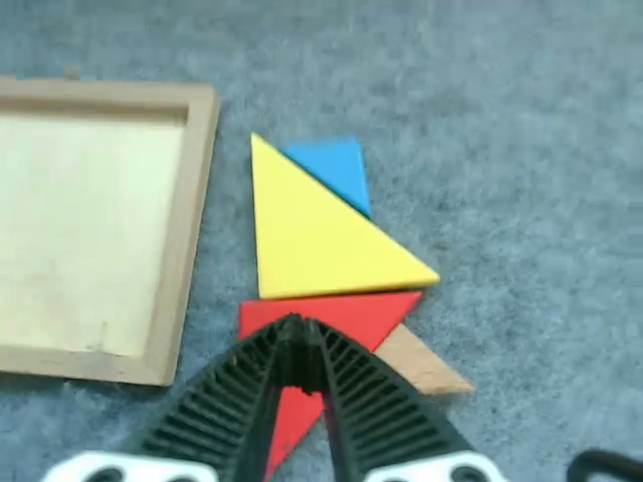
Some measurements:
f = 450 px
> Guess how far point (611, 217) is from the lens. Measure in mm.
180 mm
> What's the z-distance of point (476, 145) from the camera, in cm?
19.0 cm
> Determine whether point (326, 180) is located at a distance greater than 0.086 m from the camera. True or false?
True
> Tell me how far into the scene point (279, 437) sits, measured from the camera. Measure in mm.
155 mm
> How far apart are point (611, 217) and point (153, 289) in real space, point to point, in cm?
18.1 cm
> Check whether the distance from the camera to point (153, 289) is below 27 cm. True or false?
True
